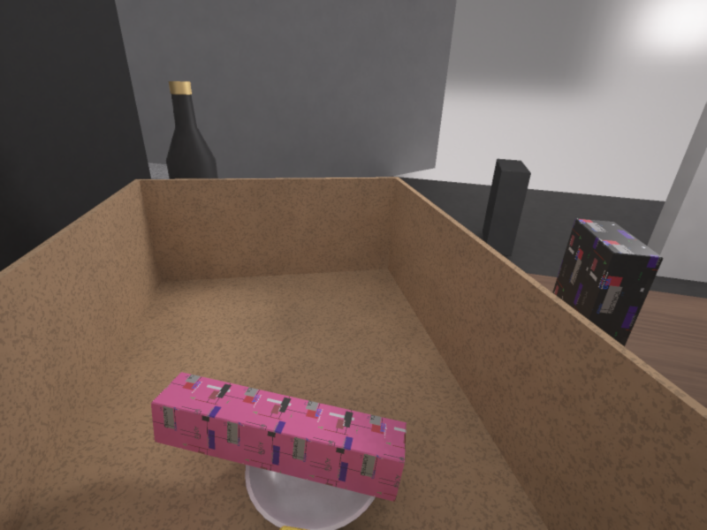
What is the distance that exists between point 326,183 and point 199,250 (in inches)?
9.15

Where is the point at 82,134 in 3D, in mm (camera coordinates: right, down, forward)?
(-495, -238, 674)

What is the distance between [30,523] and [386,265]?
0.536m

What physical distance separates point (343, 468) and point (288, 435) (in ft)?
0.152

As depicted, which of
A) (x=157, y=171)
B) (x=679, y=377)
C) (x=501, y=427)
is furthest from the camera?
(x=157, y=171)

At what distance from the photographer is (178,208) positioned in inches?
22.09

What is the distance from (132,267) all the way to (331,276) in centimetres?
30.0

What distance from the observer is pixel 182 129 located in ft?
1.863

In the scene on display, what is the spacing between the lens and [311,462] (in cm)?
26.7

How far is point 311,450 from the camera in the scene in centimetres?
26.3

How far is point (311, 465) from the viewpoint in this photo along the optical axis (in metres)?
0.268

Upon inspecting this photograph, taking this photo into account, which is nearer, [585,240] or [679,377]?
[585,240]

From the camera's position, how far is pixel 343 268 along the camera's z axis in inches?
25.95

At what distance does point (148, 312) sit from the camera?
0.526 metres

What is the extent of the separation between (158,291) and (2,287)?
0.317m

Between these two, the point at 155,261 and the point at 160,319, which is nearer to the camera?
the point at 160,319

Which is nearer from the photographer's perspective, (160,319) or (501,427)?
(501,427)

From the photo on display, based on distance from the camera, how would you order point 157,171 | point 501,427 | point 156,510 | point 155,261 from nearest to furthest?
point 156,510 < point 501,427 < point 155,261 < point 157,171

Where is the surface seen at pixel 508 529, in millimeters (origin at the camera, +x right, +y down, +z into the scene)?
(118, 201, 280)

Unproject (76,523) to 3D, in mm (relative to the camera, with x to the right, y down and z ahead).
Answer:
(-206, 192, 274)

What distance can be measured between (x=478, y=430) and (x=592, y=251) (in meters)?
0.202

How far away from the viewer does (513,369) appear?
12.37 inches

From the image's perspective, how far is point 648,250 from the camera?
1.021 feet
